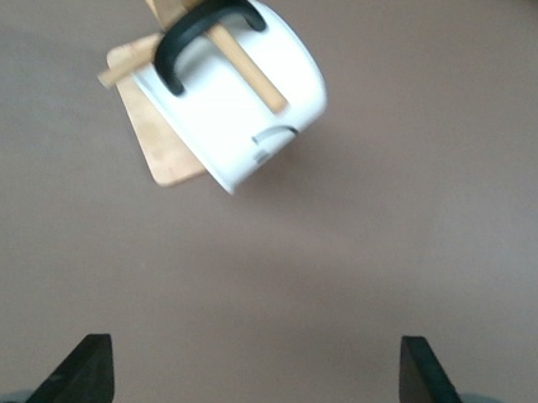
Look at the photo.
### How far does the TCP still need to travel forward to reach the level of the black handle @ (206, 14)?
Around 8.8cm forward.

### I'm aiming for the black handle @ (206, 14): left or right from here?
Hmm, left.

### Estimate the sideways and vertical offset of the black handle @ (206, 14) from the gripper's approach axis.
The gripper should go 3.0cm left and 13.6cm up.

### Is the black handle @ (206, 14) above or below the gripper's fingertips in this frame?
The black handle @ (206, 14) appears above the gripper's fingertips in the frame.

